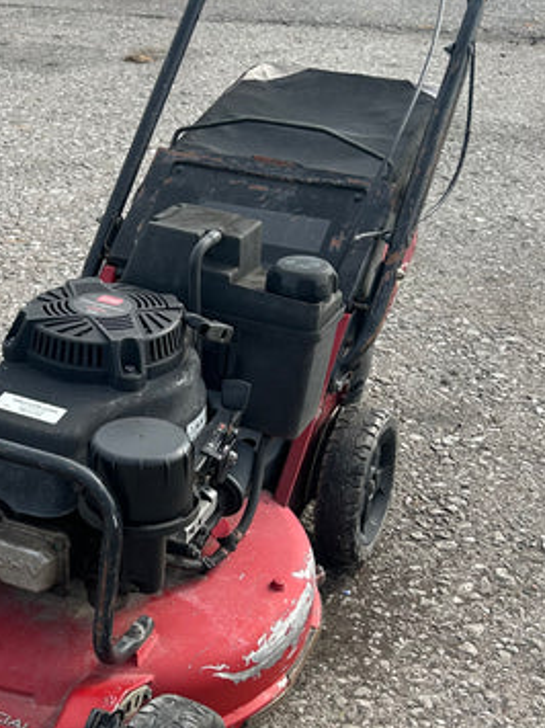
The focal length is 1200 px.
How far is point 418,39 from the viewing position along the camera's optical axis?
885cm

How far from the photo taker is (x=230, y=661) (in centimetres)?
253

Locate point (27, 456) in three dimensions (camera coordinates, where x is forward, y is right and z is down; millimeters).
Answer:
(2145, -444, 167)

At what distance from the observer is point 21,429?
2.32 metres

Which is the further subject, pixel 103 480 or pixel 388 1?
pixel 388 1

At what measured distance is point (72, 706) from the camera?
228cm

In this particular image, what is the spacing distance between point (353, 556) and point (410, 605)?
8.3 inches

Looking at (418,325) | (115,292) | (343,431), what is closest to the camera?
(115,292)

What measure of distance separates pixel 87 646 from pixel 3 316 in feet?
8.32

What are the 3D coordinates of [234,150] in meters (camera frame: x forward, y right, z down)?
(3.53, -0.11, -0.61)

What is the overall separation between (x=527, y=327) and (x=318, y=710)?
8.27 ft

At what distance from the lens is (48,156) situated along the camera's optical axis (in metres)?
6.49

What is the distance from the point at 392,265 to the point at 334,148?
1.37 ft

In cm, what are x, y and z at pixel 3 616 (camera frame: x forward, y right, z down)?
(251, -58, 54)

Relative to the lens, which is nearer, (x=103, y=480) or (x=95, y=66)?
(x=103, y=480)

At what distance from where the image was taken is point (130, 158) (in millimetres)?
3605

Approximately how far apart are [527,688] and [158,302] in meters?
1.38

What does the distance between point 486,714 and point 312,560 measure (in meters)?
0.58

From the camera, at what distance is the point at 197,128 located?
12.0 ft

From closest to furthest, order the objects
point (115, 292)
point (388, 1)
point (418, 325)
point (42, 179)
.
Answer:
point (115, 292) < point (418, 325) < point (42, 179) < point (388, 1)

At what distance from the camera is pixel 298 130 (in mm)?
3632

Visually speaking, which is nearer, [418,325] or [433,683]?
[433,683]

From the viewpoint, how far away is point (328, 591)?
3.37m
